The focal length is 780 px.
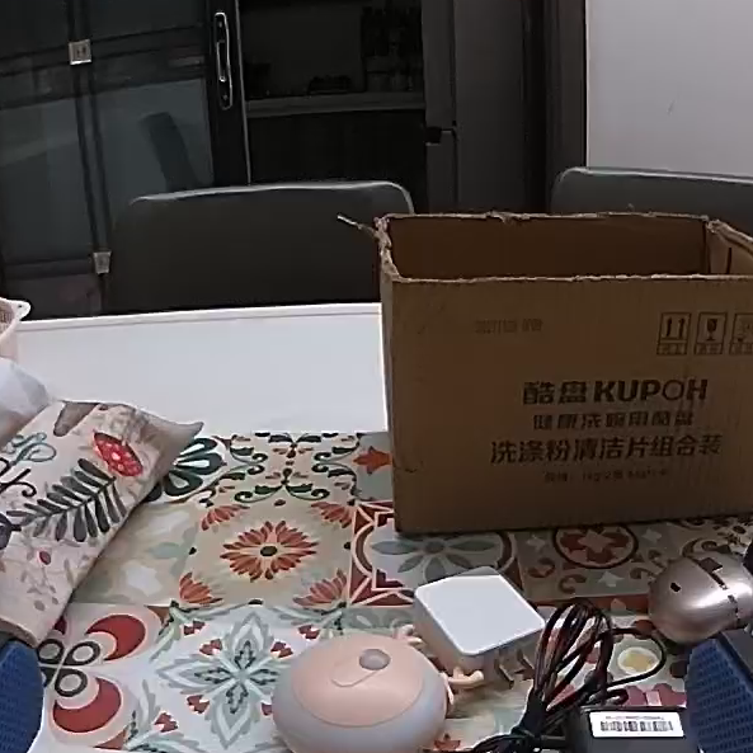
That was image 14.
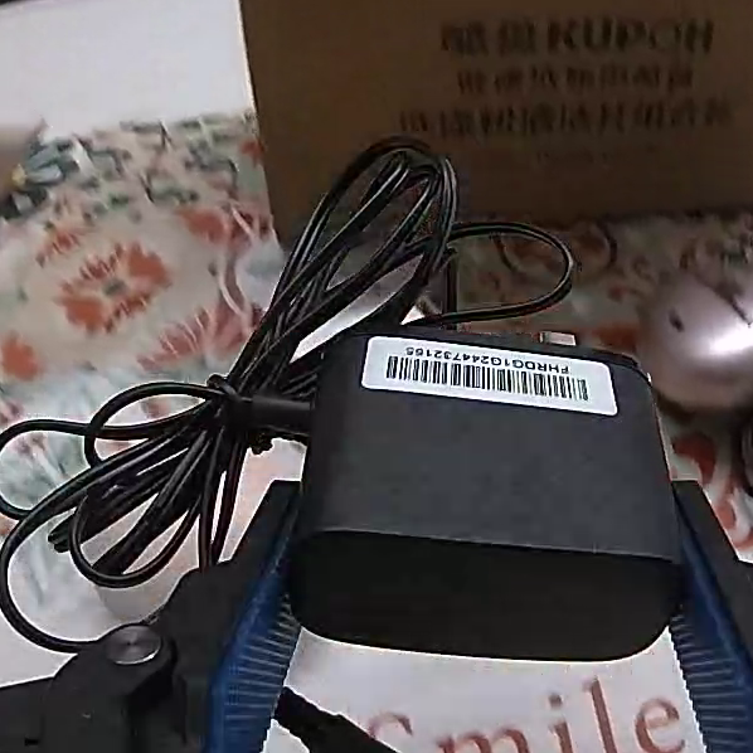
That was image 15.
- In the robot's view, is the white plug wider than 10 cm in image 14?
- No
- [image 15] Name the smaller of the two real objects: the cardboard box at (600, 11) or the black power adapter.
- The black power adapter
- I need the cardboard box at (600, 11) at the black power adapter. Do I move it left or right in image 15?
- Left
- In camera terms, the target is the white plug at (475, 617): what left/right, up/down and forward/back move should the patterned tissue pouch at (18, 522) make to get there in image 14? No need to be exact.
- Right 22 cm, then down 4 cm, then back 2 cm
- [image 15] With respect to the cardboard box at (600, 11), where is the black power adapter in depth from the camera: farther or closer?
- Closer
